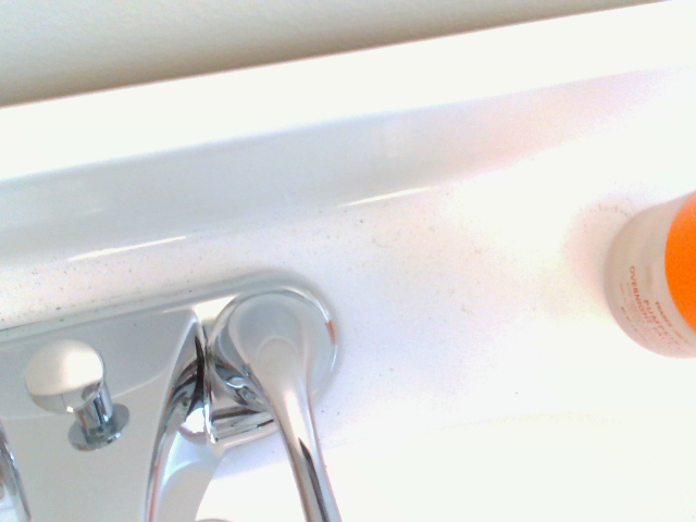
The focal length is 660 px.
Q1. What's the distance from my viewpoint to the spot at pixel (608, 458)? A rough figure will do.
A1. Roughly 23 cm from the viewpoint.

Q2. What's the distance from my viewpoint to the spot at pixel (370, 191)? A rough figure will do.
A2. Roughly 22 cm from the viewpoint.

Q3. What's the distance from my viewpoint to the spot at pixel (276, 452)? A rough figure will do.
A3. Roughly 21 cm from the viewpoint.

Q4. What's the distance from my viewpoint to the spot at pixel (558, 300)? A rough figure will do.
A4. Roughly 23 cm from the viewpoint.

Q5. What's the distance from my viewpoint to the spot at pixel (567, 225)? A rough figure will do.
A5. Roughly 23 cm from the viewpoint.

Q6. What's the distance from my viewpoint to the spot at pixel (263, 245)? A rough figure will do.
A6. Roughly 22 cm from the viewpoint.

